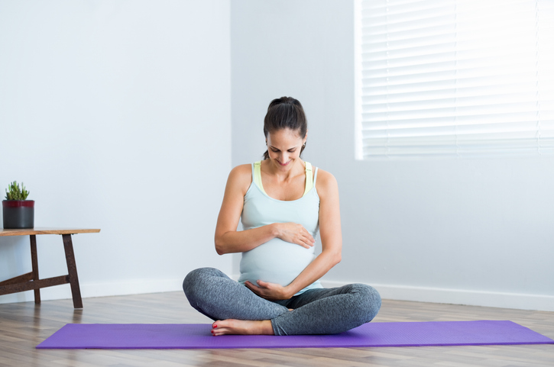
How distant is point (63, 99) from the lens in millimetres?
3418

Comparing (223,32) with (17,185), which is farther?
(223,32)

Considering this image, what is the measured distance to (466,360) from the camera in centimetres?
174

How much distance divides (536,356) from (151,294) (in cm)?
241

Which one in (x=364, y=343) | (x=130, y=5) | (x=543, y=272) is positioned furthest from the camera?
(x=130, y=5)

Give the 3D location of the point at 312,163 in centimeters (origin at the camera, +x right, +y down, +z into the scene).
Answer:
(23, -13, 379)

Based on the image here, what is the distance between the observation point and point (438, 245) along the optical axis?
3.33 meters

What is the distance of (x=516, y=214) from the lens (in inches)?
123

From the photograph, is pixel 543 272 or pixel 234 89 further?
pixel 234 89

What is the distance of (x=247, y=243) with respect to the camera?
2.11m

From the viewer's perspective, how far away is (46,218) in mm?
3334

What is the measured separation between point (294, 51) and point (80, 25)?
4.34 ft

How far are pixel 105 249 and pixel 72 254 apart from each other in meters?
0.53

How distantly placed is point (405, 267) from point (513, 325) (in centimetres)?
108

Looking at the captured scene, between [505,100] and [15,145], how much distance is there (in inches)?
105

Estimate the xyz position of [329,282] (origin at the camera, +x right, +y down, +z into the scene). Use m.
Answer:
(0.33, 0.61, 3.69)

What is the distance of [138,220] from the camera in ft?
12.2

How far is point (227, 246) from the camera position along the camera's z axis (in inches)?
84.4

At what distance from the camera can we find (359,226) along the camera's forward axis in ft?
11.8

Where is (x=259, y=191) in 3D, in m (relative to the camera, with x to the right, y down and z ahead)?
(-0.07, 0.03, 2.23)

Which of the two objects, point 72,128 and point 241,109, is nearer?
point 72,128

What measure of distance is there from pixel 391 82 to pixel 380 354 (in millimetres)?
2130

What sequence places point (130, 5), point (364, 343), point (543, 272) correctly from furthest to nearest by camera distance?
point (130, 5) > point (543, 272) > point (364, 343)
